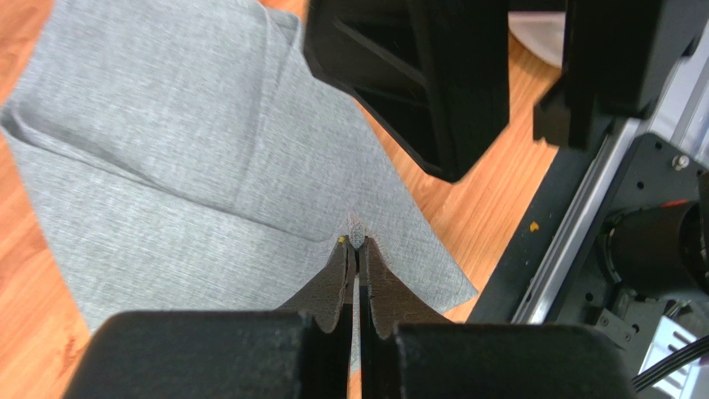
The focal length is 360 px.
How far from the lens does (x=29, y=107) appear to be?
0.238 metres

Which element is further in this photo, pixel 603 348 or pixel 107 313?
pixel 107 313

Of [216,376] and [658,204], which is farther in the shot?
[658,204]

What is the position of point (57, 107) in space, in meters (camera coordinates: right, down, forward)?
(-0.206, -0.065, 0.242)

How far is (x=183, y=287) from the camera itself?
23.1 centimetres

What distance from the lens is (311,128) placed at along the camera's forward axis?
0.840 ft

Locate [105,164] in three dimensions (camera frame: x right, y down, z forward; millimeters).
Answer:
(-170, -25, 238)

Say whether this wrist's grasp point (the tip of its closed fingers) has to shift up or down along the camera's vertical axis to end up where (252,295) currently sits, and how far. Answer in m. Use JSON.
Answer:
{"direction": "down", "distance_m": 0.041}

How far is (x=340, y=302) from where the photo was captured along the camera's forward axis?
0.083m

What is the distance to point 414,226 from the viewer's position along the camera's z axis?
0.231m

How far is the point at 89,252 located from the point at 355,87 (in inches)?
8.61

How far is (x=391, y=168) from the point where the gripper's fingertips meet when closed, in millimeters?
109

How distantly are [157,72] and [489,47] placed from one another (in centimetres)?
26.2

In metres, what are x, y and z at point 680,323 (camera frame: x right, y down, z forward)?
(0.240, 0.090, 0.266)

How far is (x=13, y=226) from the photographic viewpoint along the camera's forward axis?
22.5 centimetres

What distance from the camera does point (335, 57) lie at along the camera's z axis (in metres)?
0.106

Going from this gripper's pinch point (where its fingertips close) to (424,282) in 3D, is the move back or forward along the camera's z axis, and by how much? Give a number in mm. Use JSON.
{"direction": "forward", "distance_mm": 75}

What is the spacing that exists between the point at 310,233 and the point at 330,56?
157 millimetres

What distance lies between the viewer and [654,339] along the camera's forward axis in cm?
25.9

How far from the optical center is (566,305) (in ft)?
0.819

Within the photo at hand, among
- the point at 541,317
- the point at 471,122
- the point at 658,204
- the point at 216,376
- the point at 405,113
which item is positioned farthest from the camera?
the point at 658,204

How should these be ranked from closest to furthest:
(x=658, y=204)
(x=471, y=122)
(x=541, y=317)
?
1. (x=471, y=122)
2. (x=541, y=317)
3. (x=658, y=204)

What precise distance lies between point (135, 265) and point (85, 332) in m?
0.048

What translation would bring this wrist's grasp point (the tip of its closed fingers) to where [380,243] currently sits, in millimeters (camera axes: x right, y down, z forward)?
(14, 8, 87)

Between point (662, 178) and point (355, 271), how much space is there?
29.9 centimetres

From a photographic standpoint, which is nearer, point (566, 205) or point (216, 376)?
point (216, 376)

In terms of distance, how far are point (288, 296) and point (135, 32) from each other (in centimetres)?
21.9
